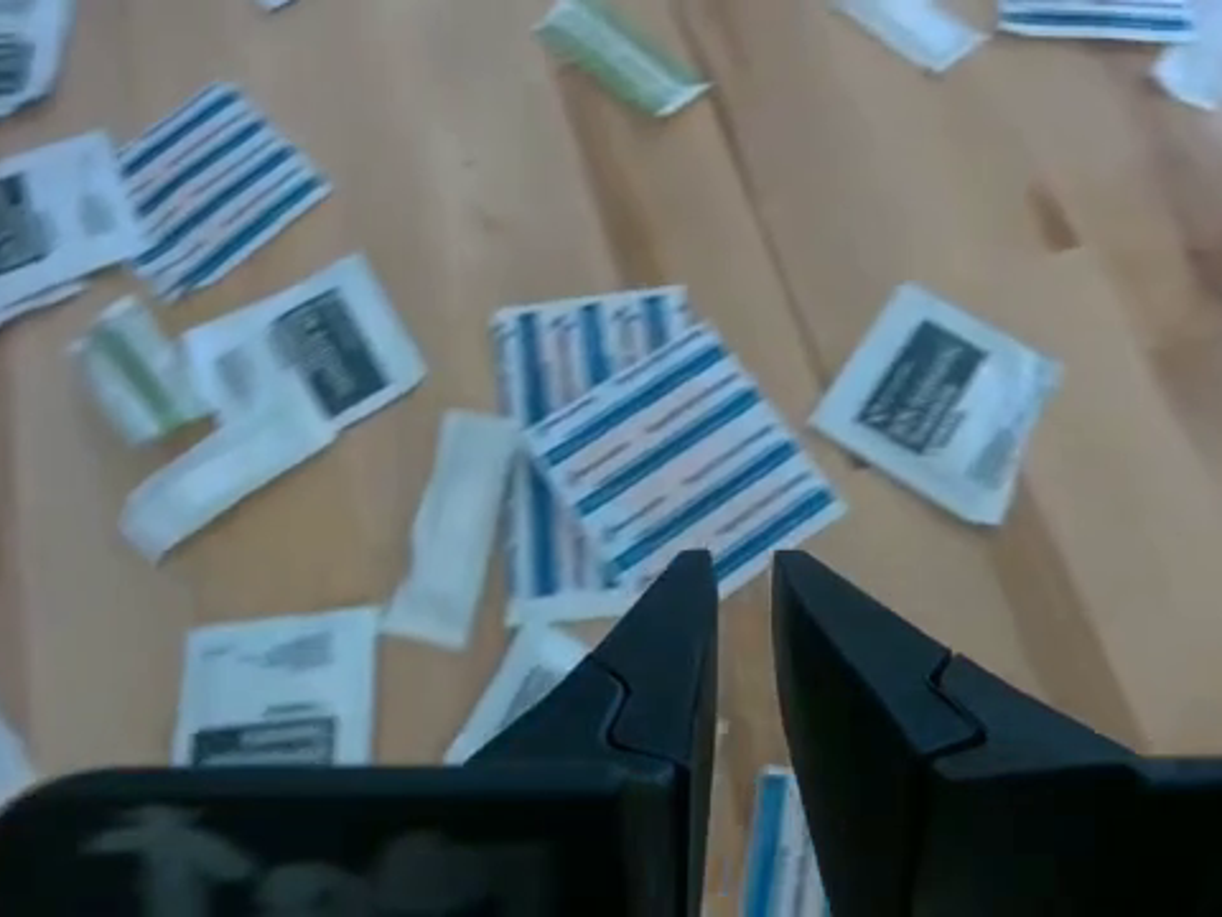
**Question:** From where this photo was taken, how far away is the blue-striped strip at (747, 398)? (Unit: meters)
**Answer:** 0.226 meters.

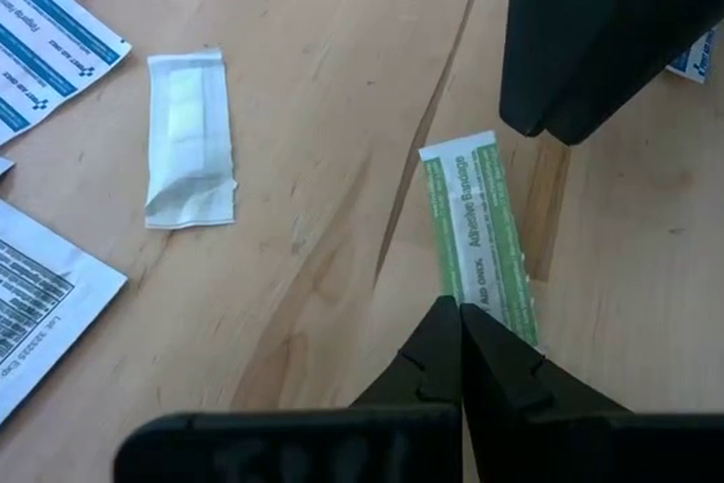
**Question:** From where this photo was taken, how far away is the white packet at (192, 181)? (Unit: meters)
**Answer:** 0.119 meters.

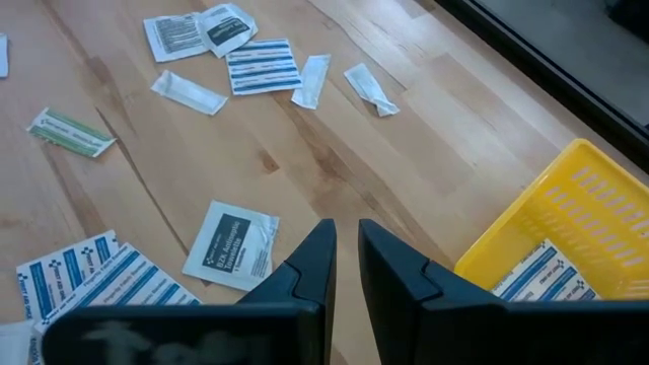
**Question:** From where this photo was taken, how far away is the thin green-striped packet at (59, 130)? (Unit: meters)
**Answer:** 0.239 meters.

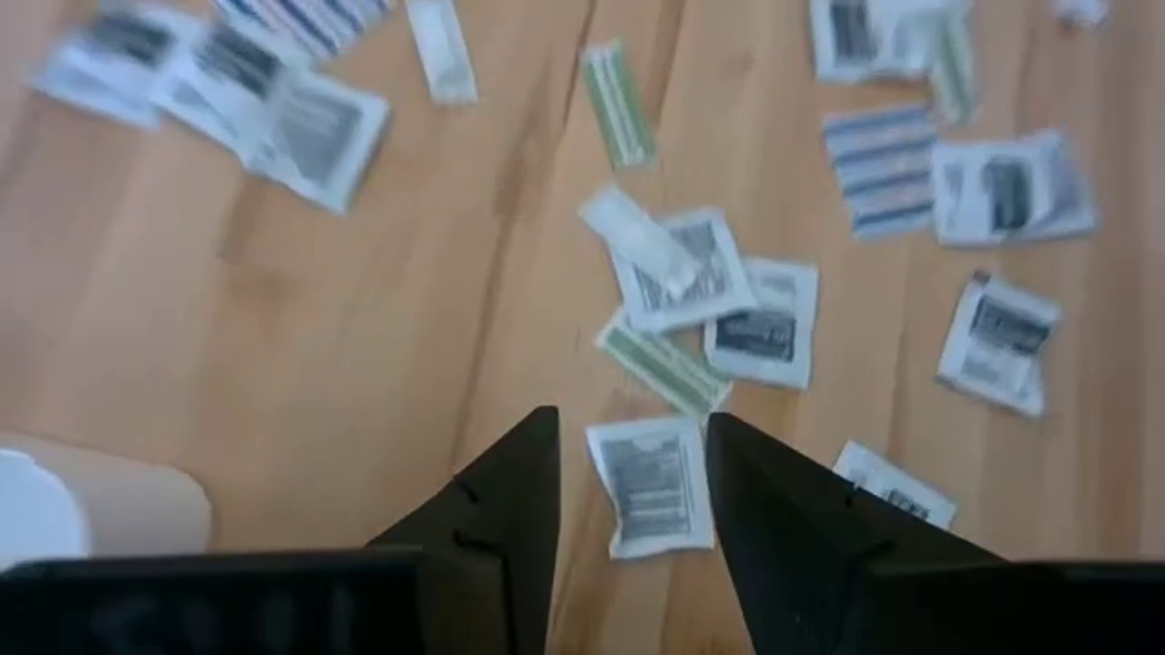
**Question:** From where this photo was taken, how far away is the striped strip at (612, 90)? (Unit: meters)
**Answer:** 0.279 meters.

